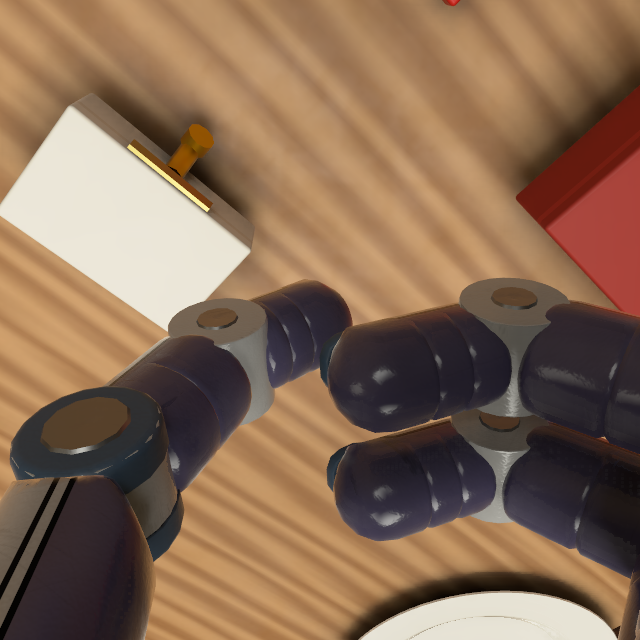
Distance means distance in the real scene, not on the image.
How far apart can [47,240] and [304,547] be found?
1.016ft

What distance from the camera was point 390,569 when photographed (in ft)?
1.585

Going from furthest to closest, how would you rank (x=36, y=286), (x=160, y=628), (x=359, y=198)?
(x=160, y=628) > (x=36, y=286) > (x=359, y=198)

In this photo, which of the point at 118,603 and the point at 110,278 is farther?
the point at 110,278

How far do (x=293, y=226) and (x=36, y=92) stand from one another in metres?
0.144

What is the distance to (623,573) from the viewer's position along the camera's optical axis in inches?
3.45

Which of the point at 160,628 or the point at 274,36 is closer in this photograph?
the point at 274,36

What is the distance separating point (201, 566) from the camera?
1.556 feet

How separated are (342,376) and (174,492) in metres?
0.032

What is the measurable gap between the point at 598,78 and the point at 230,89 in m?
0.184

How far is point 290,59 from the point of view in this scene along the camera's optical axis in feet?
0.944

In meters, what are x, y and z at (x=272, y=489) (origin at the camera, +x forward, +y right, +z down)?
(0.434, -0.035, 0.124)

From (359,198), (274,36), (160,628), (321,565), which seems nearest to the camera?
(274,36)

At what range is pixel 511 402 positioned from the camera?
0.089 m

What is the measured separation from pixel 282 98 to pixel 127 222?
3.90 inches

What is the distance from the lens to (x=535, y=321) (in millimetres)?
83

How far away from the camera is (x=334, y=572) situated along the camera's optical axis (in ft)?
1.585

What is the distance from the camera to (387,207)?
327mm

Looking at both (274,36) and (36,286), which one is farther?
(36,286)

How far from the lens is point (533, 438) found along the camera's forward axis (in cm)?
9.5

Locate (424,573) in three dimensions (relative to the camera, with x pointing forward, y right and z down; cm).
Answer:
(48.7, 8.6, 20.9)

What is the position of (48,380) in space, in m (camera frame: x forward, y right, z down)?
(0.379, -0.174, 0.039)

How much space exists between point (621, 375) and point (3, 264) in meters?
0.344
